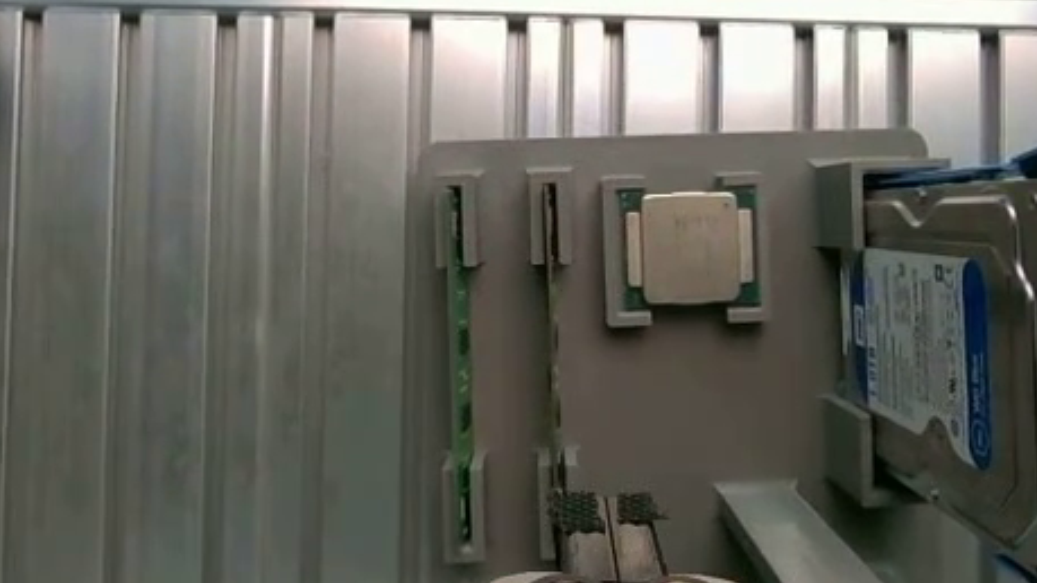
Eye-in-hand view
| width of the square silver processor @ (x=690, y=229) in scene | 38 mm. |
